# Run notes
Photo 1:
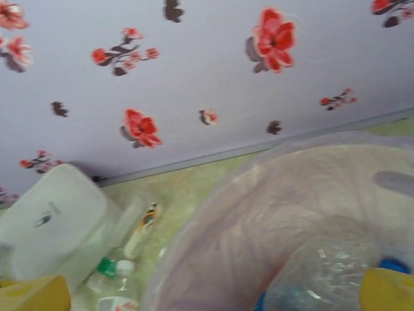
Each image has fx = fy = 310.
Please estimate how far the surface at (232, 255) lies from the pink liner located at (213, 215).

2.5 inches

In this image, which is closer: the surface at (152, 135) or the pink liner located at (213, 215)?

the pink liner located at (213, 215)

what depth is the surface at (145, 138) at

27.9 inches

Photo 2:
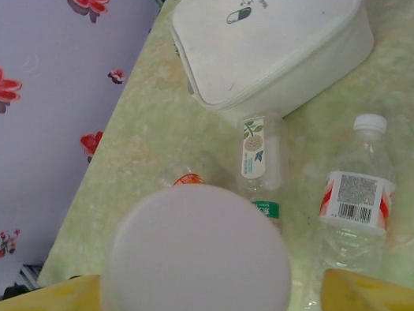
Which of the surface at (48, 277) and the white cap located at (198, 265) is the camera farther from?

the surface at (48, 277)

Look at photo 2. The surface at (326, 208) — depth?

12.0 inches

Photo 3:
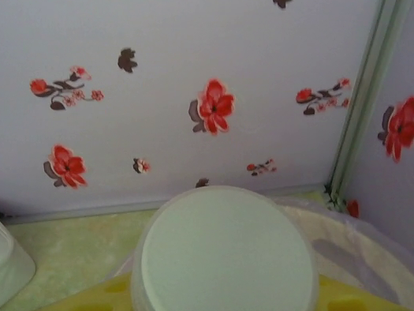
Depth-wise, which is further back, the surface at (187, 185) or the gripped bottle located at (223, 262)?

the surface at (187, 185)

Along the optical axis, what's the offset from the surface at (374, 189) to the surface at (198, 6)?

-4.7 inches

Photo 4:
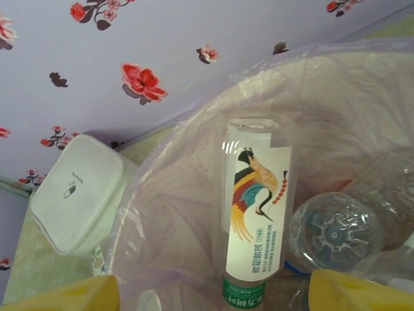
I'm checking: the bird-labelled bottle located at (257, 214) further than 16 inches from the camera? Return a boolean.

false

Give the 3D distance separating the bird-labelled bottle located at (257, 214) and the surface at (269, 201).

0.5 inches

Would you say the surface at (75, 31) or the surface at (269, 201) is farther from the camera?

the surface at (75, 31)

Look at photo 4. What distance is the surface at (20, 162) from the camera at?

34.8 inches

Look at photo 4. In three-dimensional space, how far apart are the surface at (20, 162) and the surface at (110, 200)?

17.9 inches

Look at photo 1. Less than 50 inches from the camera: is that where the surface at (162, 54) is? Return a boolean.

true

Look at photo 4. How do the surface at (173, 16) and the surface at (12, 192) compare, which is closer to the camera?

the surface at (173, 16)

